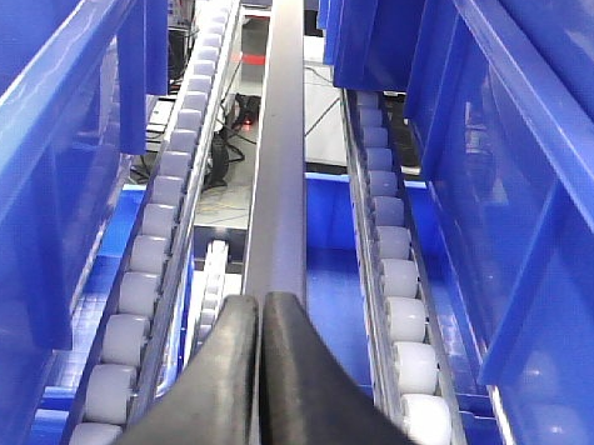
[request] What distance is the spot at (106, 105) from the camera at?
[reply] around 15.0 in
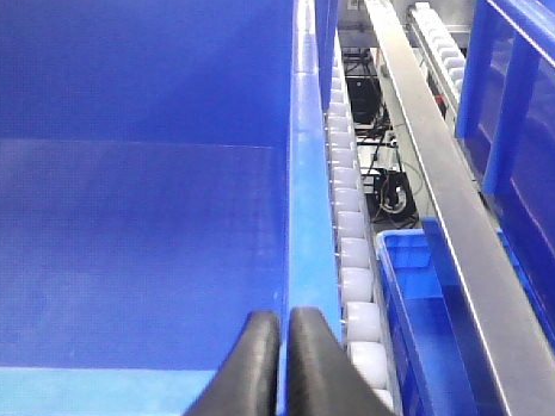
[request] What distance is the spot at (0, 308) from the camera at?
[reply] around 15.2 in
